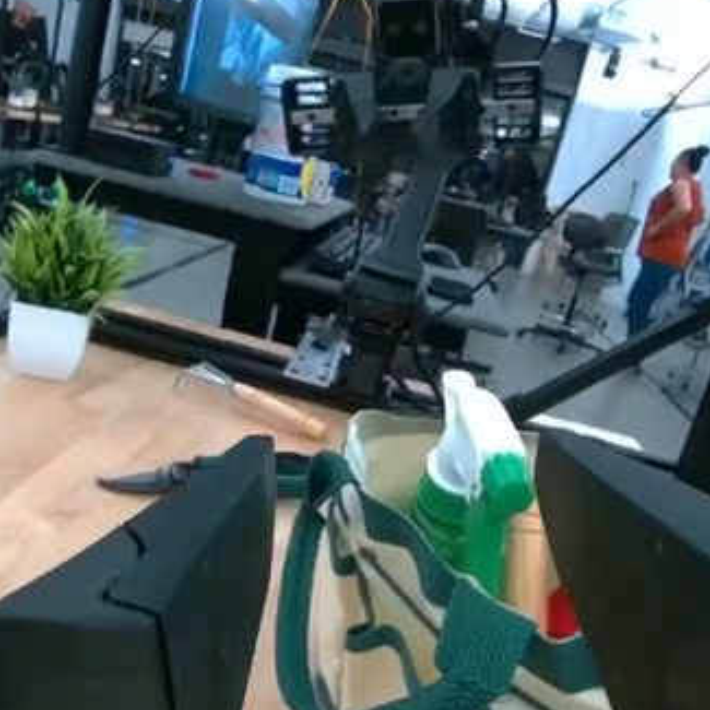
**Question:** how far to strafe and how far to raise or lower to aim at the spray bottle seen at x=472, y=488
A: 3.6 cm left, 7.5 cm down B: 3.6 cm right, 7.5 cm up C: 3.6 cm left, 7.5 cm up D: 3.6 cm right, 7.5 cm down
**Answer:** D

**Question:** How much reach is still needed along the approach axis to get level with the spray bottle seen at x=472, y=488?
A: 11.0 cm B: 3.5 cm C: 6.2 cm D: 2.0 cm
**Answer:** A

